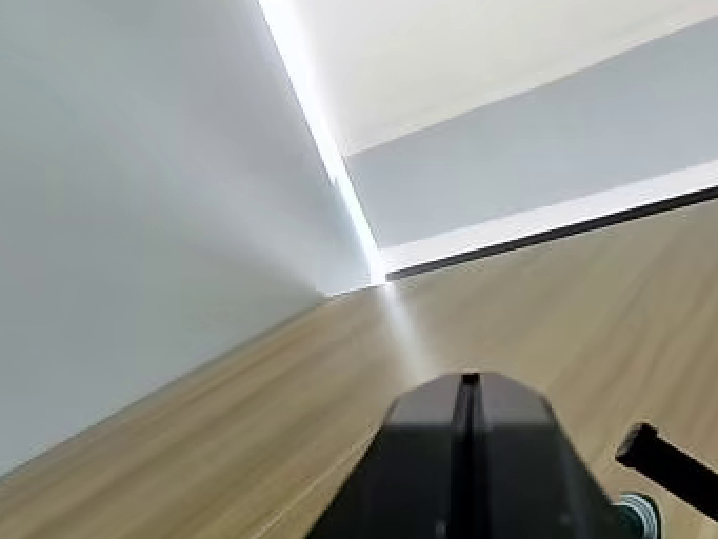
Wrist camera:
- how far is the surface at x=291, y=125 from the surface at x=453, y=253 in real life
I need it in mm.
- I get 309 mm.
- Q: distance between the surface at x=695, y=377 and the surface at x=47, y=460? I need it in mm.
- About 604 mm.
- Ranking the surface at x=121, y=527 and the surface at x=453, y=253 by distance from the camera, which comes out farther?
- The surface at x=453, y=253 is further.
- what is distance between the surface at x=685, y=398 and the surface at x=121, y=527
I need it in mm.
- roughly 377 mm
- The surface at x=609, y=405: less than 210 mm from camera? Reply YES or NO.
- NO.
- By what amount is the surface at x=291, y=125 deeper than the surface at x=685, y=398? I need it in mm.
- 652 mm farther.
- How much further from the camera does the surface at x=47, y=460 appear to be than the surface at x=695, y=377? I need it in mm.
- by 304 mm
